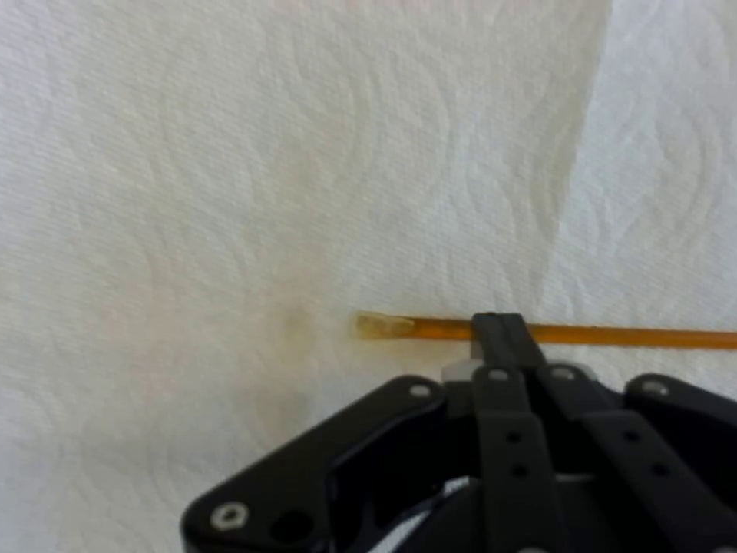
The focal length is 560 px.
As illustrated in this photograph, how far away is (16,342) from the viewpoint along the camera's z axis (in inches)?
6.56

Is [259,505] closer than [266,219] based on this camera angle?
Yes

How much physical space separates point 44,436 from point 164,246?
0.236ft

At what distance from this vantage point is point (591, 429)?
9.8 centimetres

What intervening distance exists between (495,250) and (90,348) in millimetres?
121

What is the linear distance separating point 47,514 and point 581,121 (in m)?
0.201

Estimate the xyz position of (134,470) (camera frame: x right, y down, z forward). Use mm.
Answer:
(-73, 61, 180)

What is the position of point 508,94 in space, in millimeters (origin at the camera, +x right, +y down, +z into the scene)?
(38, -49, 150)

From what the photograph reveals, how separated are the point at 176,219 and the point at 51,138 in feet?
0.118

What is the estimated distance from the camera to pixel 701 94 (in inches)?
5.98

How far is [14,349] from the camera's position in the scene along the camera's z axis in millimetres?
167

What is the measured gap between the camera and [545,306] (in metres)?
0.169

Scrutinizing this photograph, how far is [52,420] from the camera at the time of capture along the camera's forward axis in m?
0.174

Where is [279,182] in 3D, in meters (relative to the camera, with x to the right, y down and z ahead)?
(-0.024, -0.026, 0.156)

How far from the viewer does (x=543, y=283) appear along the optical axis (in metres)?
0.167

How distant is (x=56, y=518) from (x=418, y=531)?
15.0 centimetres

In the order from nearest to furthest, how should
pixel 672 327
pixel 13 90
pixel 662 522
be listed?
pixel 662 522 < pixel 13 90 < pixel 672 327

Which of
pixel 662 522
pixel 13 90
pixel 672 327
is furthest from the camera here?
pixel 672 327

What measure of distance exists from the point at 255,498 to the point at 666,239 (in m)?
0.138

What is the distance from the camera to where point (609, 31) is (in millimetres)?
146

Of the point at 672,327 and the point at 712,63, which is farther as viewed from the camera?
the point at 672,327

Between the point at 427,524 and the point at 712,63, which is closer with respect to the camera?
the point at 427,524

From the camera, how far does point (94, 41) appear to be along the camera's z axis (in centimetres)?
14.4
